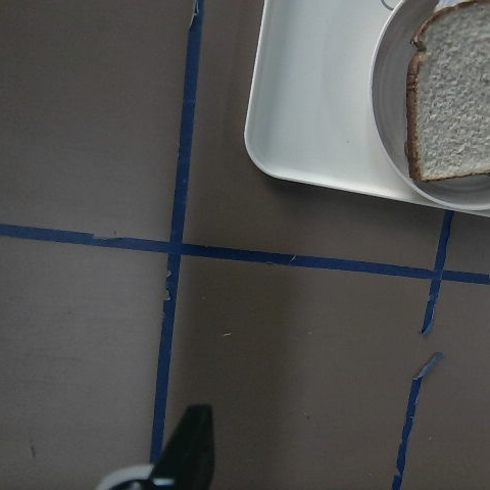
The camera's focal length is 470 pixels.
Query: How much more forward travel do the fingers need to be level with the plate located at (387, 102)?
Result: 26.6cm
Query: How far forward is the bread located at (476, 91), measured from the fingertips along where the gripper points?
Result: 24.5cm
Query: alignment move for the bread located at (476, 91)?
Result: 11.6cm right, 15.8cm up
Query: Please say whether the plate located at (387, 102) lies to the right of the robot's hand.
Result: yes
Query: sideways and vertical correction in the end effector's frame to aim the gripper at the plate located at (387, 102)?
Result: 4.7cm right, 15.2cm up
